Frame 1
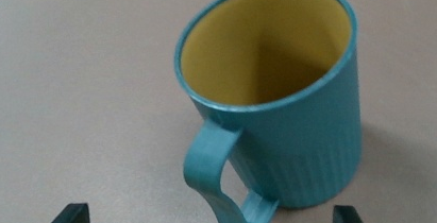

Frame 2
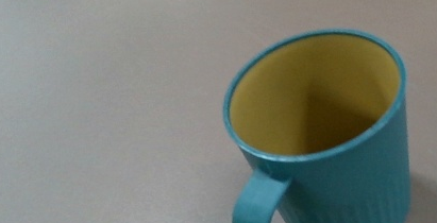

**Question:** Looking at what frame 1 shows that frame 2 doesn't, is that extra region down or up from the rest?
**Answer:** down

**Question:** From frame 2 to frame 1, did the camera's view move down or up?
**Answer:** down

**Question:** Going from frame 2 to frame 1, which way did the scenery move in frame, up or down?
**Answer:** up

